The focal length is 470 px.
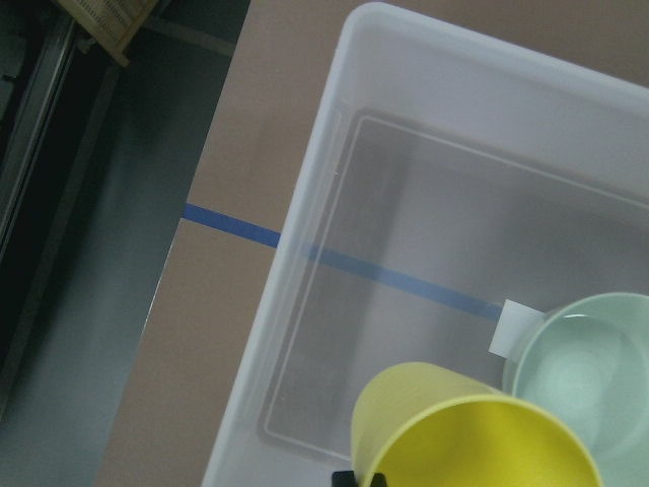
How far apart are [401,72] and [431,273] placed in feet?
0.40

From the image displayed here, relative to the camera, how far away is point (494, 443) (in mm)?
210

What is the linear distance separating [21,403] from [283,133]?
1.16 m

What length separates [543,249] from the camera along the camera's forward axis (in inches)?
11.75

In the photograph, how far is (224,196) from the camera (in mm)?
301

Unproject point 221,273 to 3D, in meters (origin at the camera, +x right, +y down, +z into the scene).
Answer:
(-0.065, 0.017, 0.299)

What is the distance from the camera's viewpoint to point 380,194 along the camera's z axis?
11.82 inches

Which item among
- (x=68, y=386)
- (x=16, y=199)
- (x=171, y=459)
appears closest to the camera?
(x=171, y=459)

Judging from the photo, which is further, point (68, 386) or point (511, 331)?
point (68, 386)

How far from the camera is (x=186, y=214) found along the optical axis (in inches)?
11.83

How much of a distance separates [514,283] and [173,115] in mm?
1048

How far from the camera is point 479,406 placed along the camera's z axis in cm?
21.6

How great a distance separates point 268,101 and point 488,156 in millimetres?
145

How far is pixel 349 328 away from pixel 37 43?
1105mm

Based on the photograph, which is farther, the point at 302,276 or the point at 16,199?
the point at 16,199

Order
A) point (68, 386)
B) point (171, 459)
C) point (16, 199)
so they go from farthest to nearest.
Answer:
point (68, 386) > point (16, 199) > point (171, 459)

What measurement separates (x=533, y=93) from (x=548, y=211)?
3.87 inches

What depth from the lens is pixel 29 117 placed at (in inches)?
40.63

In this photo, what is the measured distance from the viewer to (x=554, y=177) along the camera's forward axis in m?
0.30

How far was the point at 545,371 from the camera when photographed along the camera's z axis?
293 mm

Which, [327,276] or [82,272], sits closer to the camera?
[327,276]

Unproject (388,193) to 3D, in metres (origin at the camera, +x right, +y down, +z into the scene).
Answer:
(0.041, -0.034, 0.300)

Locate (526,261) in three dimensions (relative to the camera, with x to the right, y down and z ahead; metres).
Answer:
(0.128, 0.009, 0.298)
